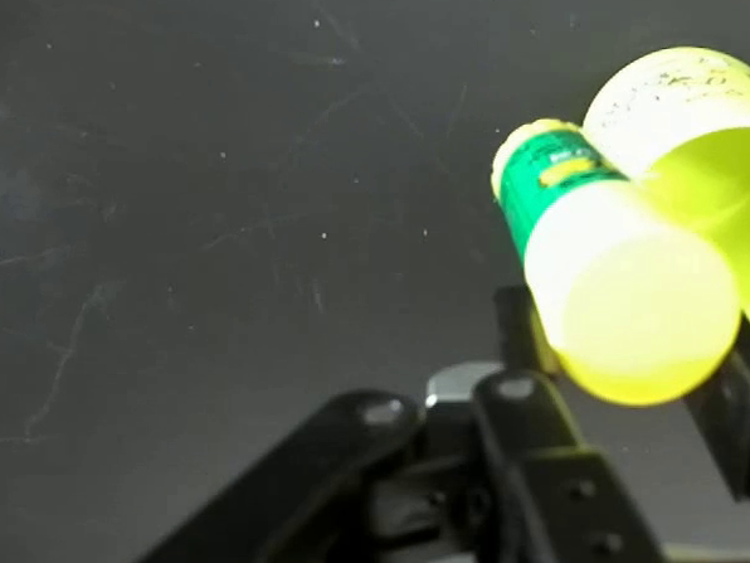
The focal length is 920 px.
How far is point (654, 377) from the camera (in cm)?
14.9
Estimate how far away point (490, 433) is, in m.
0.117
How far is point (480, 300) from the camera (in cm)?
42.9
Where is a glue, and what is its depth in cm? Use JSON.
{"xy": [631, 278], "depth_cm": 14.8}
